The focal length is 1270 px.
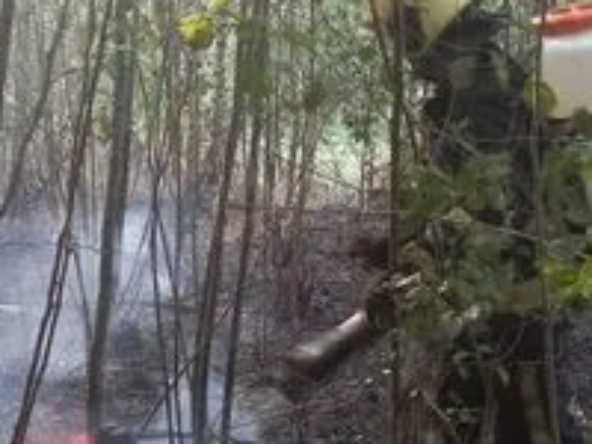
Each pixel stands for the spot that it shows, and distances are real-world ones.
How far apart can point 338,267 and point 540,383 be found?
504 cm

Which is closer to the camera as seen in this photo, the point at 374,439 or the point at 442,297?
the point at 442,297

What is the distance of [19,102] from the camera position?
6742 millimetres

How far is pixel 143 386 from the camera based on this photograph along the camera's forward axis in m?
5.82

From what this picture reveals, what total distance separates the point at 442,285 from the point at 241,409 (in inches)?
119

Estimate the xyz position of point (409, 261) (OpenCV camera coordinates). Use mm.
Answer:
(246, 86, 2733)

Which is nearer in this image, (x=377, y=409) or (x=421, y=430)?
(x=421, y=430)

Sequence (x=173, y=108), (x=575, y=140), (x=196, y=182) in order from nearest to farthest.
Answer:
1. (x=575, y=140)
2. (x=173, y=108)
3. (x=196, y=182)

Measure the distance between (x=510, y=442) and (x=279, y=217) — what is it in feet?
12.9

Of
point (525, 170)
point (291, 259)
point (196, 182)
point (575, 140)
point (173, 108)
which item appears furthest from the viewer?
point (291, 259)

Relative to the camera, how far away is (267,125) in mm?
6745

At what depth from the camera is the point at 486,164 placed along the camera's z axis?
256cm

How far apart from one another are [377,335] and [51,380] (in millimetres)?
3023

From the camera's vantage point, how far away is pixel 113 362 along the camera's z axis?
20.3 ft

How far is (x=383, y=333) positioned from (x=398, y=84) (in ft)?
2.85

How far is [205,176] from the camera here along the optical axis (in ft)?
21.1

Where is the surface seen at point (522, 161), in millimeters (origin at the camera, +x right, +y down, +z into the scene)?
(561, -150, 3151)

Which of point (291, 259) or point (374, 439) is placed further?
point (291, 259)

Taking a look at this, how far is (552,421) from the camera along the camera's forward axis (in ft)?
9.90

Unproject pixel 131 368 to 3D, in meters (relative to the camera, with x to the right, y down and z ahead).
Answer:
(-0.78, 0.70, 6.07)

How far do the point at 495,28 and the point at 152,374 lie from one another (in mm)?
3183

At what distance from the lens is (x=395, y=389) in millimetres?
3034

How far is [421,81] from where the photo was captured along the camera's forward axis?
3339 millimetres
